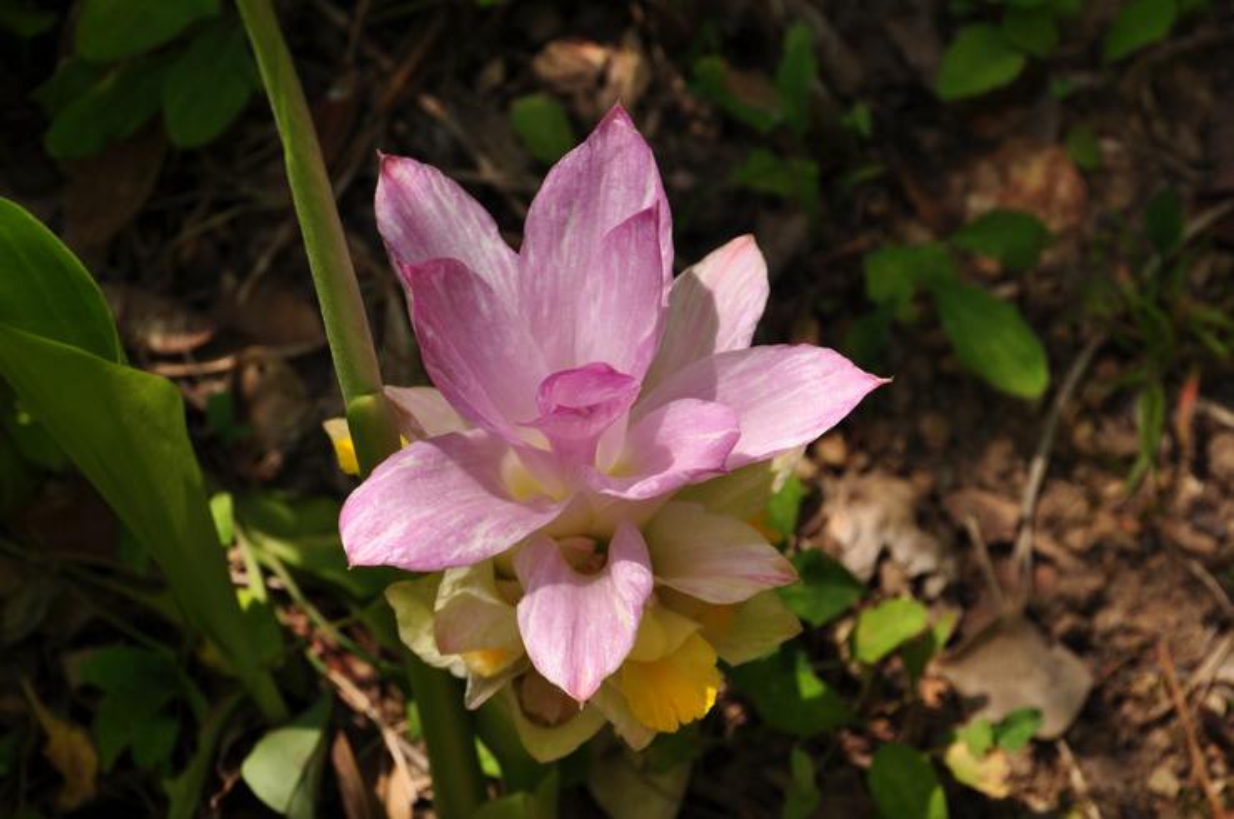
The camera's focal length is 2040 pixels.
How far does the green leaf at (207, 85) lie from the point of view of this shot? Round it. Somewhere near 0.45 m.
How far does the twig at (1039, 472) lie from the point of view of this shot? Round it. Somewhere near 0.46 m.
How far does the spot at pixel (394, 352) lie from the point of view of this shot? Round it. Somewhere near 0.45 m.
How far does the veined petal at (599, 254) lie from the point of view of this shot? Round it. Somewhere near 0.31 m.
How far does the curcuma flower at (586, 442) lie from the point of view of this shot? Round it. Somewhere near 0.31 m.
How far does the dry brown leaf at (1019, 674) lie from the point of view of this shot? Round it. Somewhere near 0.43 m.
